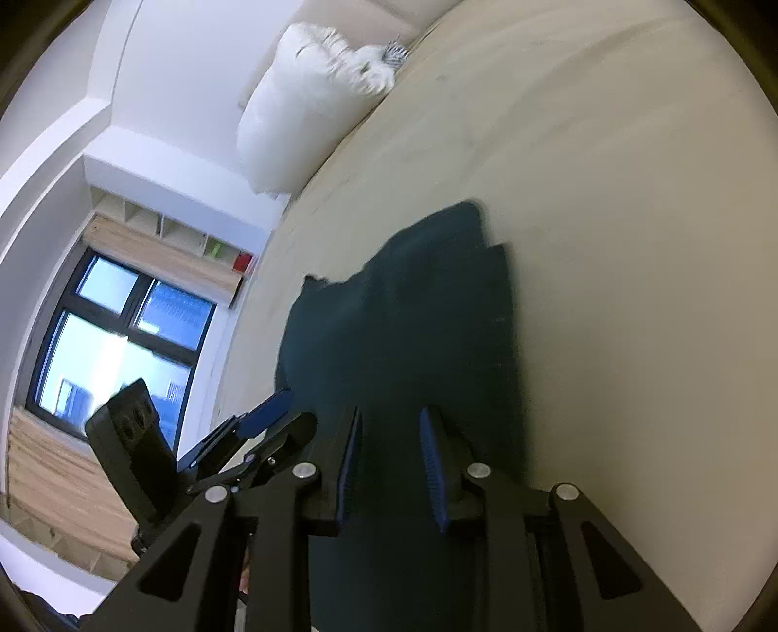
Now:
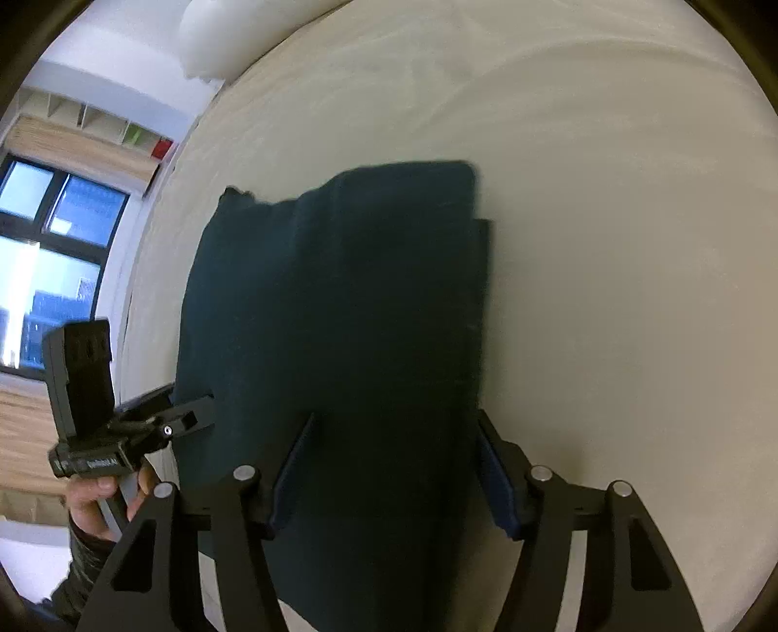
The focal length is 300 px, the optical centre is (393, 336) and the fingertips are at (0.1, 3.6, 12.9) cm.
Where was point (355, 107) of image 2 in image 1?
[401, 191]
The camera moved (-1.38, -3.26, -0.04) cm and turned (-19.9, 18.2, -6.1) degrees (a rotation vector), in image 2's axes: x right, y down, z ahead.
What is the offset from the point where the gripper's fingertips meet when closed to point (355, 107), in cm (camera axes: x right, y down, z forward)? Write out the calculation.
Match in image 1: (401, 191)
Lens distortion: too large to triangulate
Depth by eye ≈ 18.5 cm
Right of the camera ≈ -3.0 cm
Down from the camera ≈ -18.2 cm
Offset = (right, down, depth) - fingertips = (-3.0, -18.2, 18.5) - (0.1, 3.6, 12.9) = (-3.1, -21.8, 5.6) cm
Would closing now pinch that exact spot? no
